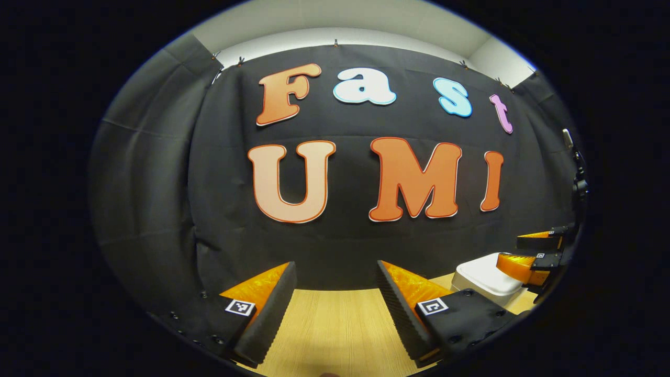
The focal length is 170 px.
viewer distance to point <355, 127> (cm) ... 49.6
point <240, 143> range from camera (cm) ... 52.1
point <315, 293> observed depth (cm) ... 56.6
